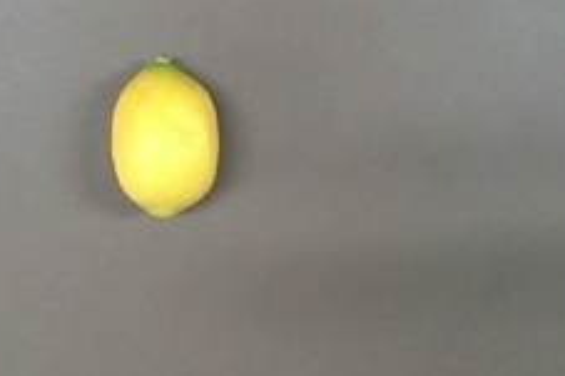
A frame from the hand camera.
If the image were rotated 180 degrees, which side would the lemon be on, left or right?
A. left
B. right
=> B.
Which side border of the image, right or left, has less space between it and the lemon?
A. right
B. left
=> B.
